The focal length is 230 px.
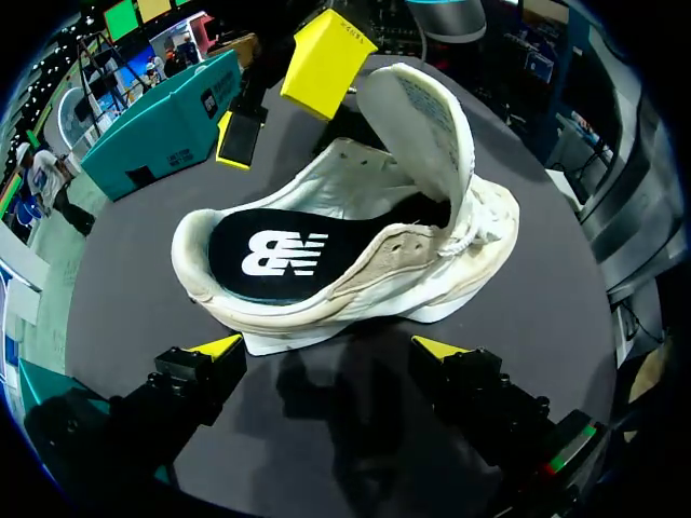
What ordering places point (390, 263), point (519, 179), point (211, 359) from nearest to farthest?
point (211, 359) → point (390, 263) → point (519, 179)

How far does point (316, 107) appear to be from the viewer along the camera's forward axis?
2.39 inches

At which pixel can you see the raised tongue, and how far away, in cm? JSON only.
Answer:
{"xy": [421, 108], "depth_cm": 7.3}

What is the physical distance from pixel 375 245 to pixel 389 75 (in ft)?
0.243

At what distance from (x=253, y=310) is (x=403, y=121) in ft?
0.395

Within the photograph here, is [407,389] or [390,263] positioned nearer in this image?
[390,263]

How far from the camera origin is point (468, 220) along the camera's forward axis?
115 millimetres

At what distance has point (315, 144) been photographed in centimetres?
30.4

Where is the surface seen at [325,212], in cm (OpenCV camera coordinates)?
(-0.9, -3.3, 15.9)

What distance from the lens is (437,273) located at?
13.9 cm

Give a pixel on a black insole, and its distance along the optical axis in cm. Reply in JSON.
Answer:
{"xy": [271, 254], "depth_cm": 13.1}

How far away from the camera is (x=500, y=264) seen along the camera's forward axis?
0.157 m

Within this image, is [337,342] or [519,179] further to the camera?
[519,179]

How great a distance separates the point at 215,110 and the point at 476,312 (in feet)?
1.715

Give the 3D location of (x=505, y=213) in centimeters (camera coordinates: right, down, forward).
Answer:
(14.3, -3.9, 15.4)

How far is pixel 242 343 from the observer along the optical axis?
0.329ft

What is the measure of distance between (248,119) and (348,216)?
96 millimetres

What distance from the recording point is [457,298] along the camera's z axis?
162 millimetres

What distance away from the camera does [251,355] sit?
0.177 meters
